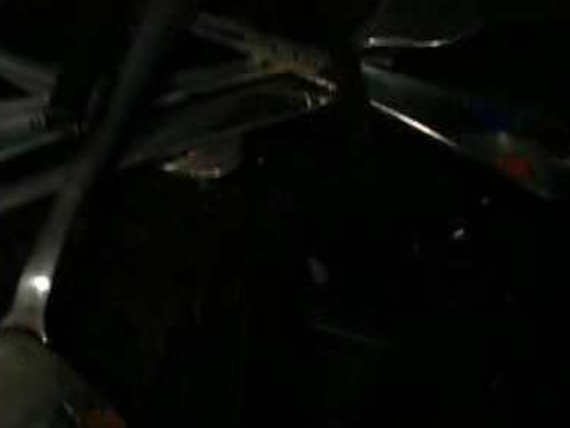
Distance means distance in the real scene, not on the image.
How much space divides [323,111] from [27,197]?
6.7 cm

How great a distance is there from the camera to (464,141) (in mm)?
131

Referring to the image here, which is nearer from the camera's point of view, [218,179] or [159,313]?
[159,313]

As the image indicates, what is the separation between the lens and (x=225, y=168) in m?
0.136

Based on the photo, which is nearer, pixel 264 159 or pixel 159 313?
pixel 159 313

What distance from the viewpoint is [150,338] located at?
109mm

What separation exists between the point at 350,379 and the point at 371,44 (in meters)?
0.084

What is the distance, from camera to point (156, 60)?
0.145 metres

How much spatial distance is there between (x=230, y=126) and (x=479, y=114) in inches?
2.20

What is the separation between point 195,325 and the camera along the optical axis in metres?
0.093

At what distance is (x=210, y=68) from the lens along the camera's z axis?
5.75 inches

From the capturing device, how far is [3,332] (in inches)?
4.28

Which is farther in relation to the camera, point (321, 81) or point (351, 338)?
point (321, 81)

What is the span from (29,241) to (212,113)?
48mm

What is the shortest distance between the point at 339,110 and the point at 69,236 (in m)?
0.065

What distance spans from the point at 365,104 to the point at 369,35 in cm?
2.1

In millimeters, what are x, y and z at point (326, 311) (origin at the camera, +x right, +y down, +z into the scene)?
(7, 17, 106)

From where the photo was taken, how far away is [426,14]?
5.93 inches

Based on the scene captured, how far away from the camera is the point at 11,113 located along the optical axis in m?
0.142

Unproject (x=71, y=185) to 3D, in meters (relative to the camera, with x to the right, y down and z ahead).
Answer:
(-0.046, -0.006, 0.131)

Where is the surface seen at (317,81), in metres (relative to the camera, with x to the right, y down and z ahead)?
(0.008, -0.031, 0.143)
